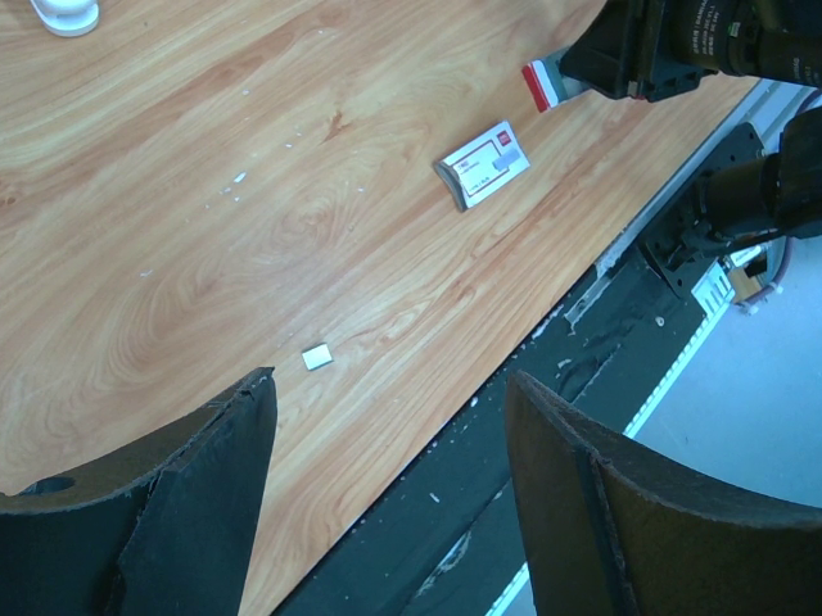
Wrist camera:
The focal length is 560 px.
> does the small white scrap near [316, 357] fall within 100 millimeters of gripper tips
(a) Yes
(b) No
(b) No
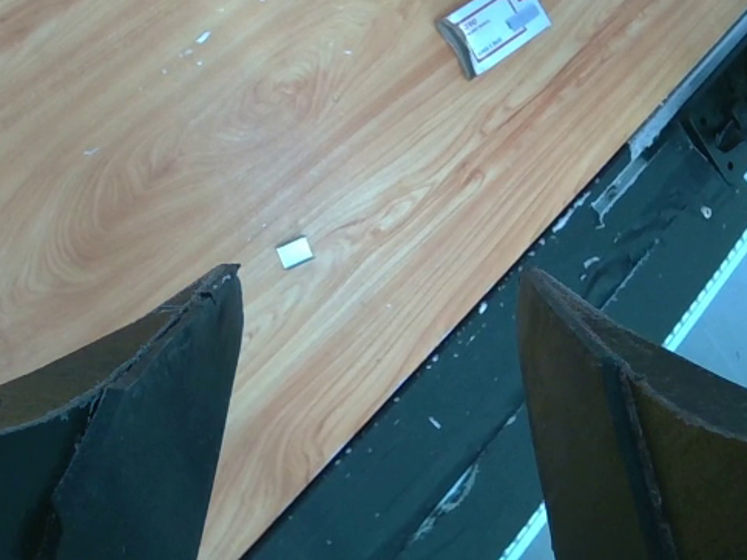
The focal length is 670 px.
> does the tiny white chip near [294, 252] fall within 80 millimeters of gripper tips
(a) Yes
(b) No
(b) No
